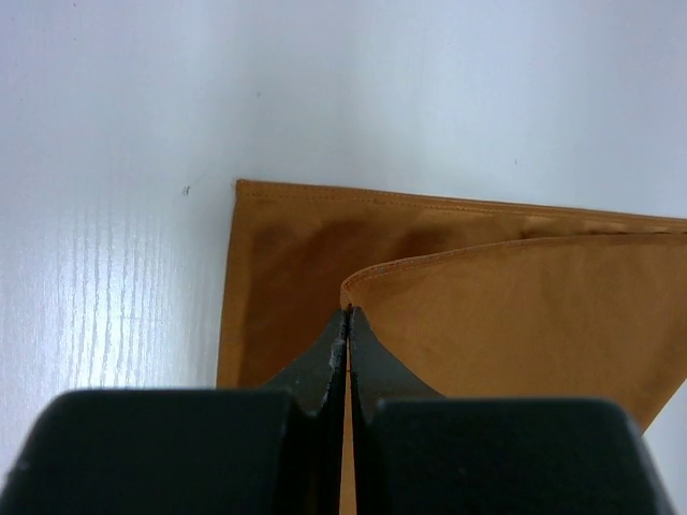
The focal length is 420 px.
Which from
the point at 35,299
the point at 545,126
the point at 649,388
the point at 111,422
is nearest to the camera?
the point at 111,422

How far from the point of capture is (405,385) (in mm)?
81

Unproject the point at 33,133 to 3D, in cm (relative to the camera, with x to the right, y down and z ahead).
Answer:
(-13.5, -5.4, 17.7)

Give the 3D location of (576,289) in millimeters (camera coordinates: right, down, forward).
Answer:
(164, 21, 300)

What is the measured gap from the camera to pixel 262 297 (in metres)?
0.22

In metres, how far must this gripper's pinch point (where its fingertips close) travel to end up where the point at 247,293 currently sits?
0.08

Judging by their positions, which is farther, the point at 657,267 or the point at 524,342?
the point at 657,267

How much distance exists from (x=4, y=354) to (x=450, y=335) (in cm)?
23.3

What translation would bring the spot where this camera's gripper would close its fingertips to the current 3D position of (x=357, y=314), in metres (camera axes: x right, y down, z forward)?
(0.004, -0.001, -0.016)

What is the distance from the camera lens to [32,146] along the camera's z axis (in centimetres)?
17.8

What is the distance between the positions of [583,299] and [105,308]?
0.30 metres

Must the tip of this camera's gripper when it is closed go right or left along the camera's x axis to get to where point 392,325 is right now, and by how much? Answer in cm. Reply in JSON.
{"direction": "right", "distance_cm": 2.7}

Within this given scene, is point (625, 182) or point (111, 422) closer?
point (111, 422)

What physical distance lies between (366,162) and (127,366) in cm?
16.0

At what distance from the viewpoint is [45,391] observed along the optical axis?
0.19m

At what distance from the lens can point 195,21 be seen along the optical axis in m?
0.19

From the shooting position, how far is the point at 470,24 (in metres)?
0.24

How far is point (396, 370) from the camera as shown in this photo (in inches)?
3.51

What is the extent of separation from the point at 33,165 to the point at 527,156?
0.877 feet

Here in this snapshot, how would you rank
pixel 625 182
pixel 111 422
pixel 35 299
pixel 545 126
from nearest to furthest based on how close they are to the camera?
1. pixel 111 422
2. pixel 35 299
3. pixel 545 126
4. pixel 625 182

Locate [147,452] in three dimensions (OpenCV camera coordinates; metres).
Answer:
(-0.016, 0.015, 0.032)

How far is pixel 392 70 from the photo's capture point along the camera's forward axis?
23.0 cm

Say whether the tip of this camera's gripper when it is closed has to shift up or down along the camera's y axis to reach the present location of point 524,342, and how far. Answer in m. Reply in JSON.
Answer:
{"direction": "down", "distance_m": 0.040}

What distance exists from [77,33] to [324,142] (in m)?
0.12

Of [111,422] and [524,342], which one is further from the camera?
[524,342]

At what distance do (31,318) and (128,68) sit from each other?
120mm

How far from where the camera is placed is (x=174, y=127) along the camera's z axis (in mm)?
195
